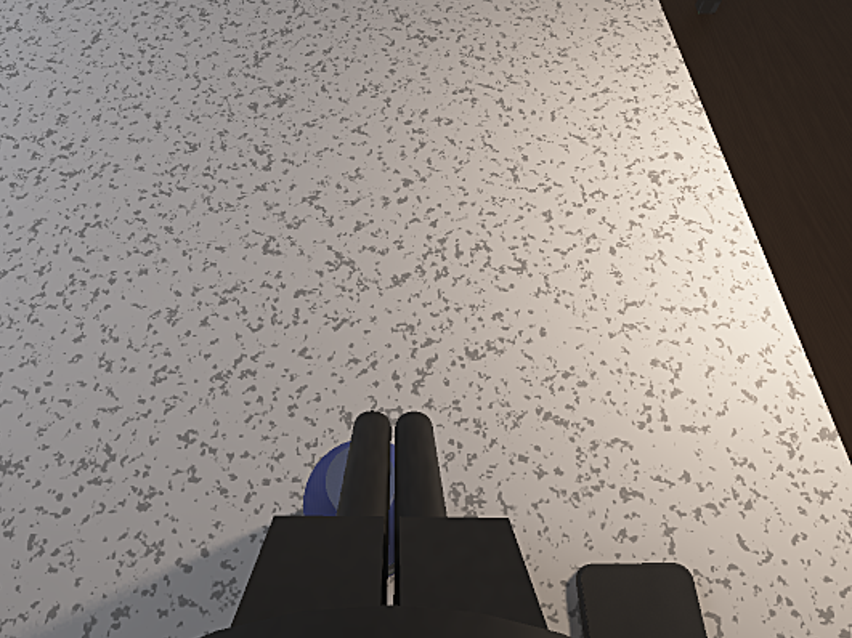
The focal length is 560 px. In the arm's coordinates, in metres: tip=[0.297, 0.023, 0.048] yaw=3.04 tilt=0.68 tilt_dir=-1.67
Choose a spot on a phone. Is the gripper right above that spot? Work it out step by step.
Phone: at (652, 625)
Going straight down, the gripper lands at: (392, 480)
Error right in the image ~ 0.159 m
Error up in the image ~ -0.055 m
Image right, in the arm's axes = (cos(yaw), sin(yaw)) = (cos(3.04), sin(3.04)) = (-0.995, 0.101)
Image up, in the arm's axes = (-sin(yaw), cos(yaw)) = (-0.101, -0.995)
Move = error right * image right + error up * image up = 0.159 * (-0.995, 0.101) + (-0.055) * (-0.101, -0.995) = (-0.153, 0.071) m
New position = tip + move = (0.297, 0.023) + (-0.153, 0.071) = (0.144, 0.094) m
Distance to move = sqrt((-0.153)**2 + 0.071**2) = 0.169 m
Lined up (within 0.02 m)? 0.169 >= 0.02, so no
